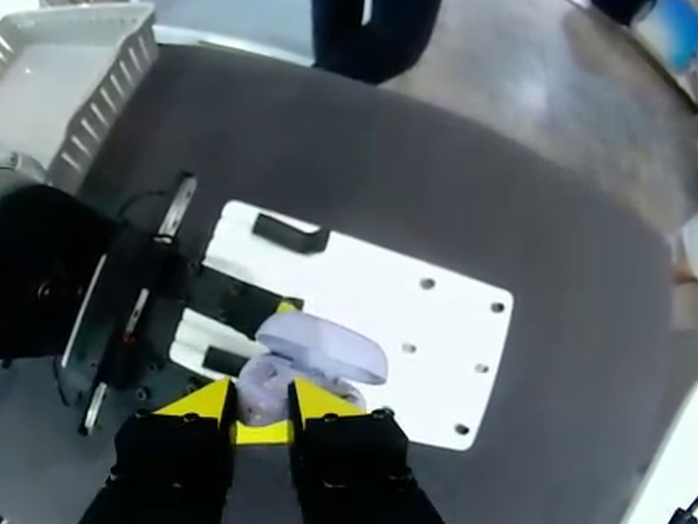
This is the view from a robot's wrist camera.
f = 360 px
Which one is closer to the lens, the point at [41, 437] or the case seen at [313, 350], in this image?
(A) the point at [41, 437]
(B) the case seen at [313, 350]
(B) the case seen at [313, 350]
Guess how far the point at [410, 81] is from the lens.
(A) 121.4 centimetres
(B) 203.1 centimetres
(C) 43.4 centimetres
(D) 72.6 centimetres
(A) 121.4 centimetres
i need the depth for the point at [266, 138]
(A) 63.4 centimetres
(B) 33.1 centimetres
(B) 33.1 centimetres
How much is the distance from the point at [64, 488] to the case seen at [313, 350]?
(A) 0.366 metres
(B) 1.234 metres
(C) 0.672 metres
(A) 0.366 metres
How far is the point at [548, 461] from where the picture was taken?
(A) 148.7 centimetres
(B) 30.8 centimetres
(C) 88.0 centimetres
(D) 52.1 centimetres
(B) 30.8 centimetres
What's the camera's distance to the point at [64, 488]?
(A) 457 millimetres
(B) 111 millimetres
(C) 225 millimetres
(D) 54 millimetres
(C) 225 millimetres
